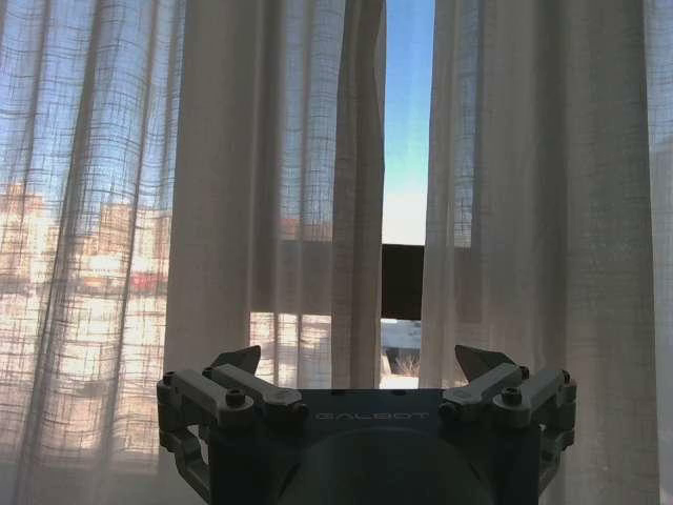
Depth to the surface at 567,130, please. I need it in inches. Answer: approximately 56.2 inches
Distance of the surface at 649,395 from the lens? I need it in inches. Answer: approximately 52.0 inches
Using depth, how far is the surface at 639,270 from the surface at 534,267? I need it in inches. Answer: approximately 13.6 inches
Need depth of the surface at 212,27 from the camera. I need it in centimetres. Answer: approximately 178.1 centimetres
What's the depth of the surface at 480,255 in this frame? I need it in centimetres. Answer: approximately 147.3 centimetres
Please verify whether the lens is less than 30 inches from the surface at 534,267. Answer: no
